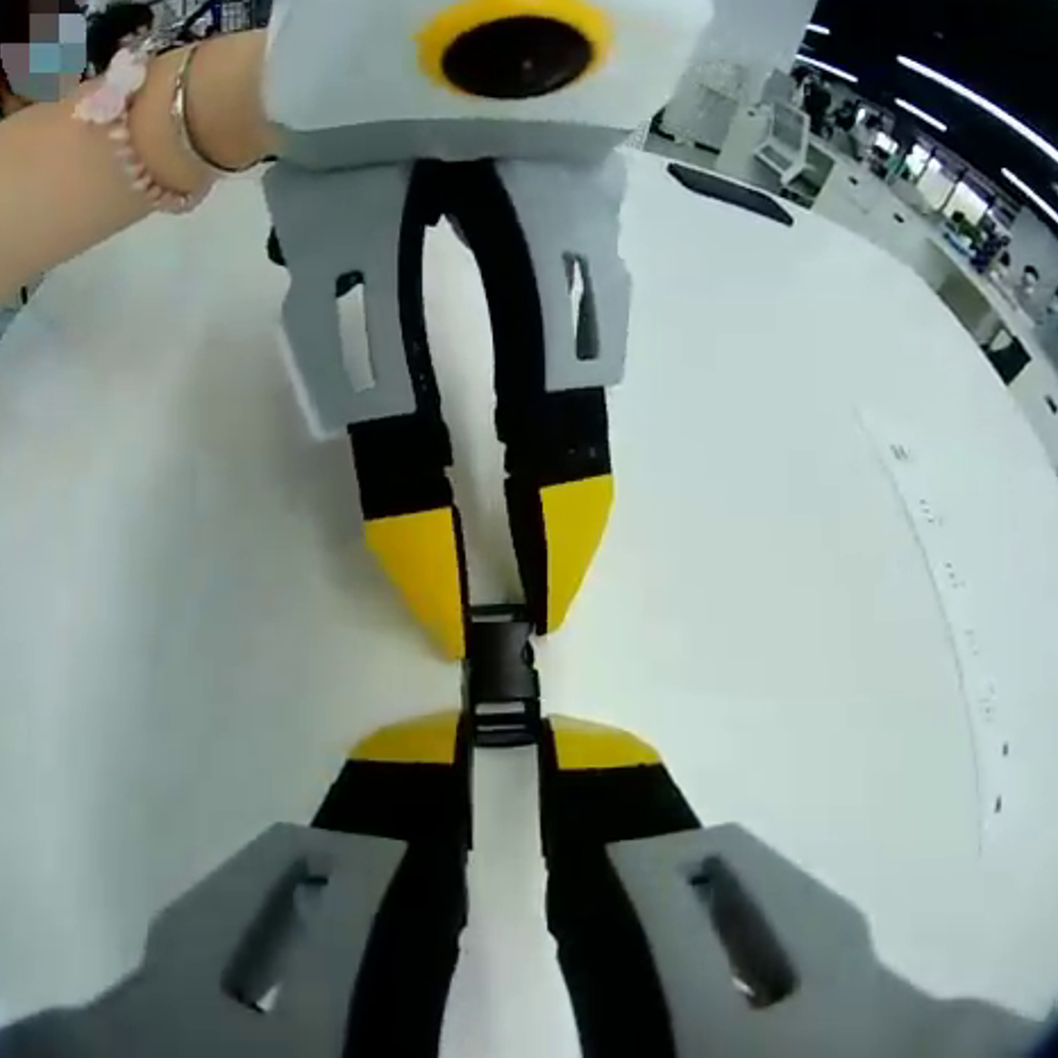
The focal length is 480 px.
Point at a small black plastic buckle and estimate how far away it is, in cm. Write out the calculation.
Location: (498, 677)
Edge pixels: (464, 676), (536, 676)
Span in pixels = 536 - 464 = 72 px
True span ≈ 2.1 cm
Depth = focal length × true span / span in pixels = 480 × 2.1 / 72 = 14.0 cm
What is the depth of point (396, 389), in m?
0.106
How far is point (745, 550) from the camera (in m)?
0.167
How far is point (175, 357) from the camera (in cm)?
17.4
